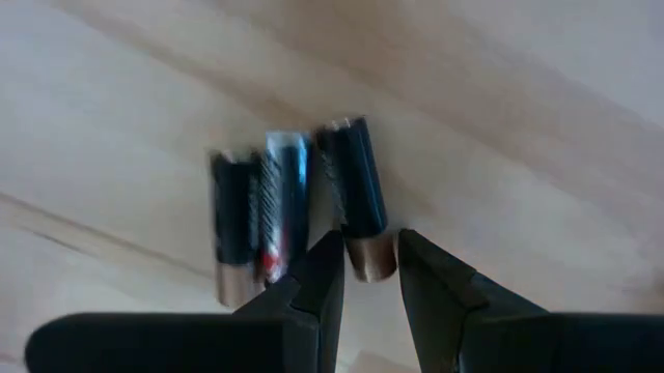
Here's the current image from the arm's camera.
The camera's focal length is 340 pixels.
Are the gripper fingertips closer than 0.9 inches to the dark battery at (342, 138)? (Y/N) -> N
